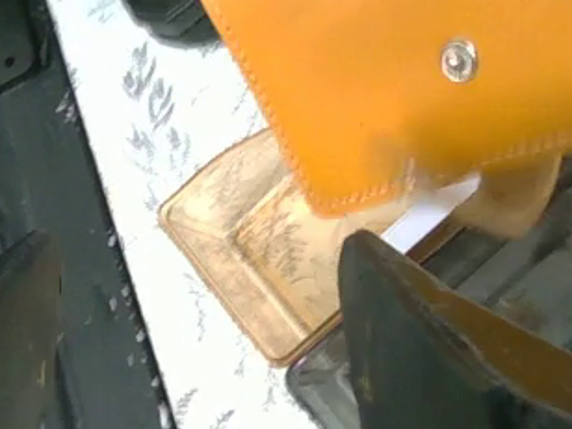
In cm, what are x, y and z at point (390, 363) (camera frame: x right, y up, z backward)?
(1.4, -2.0, -11.2)

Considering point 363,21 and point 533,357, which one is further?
point 363,21

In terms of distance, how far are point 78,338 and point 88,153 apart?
9.5 centimetres

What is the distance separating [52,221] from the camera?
40.7 centimetres

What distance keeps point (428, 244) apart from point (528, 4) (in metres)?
0.157

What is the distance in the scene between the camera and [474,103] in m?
0.176

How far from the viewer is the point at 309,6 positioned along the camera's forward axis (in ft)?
0.598

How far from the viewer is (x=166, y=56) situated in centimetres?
40.6

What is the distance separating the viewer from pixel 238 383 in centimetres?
37.0

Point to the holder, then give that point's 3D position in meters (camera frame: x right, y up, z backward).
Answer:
(506, 26), at (0.044, 0.038, -0.165)

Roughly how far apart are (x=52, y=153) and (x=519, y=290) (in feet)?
0.778

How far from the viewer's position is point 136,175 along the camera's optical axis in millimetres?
400

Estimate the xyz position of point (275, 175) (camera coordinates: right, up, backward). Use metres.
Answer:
(-0.006, 0.019, -0.378)

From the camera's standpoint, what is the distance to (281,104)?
19.6 cm

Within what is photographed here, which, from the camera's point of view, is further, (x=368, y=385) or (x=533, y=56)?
(x=533, y=56)

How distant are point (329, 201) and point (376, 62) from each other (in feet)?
0.122

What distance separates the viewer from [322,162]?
0.646 feet
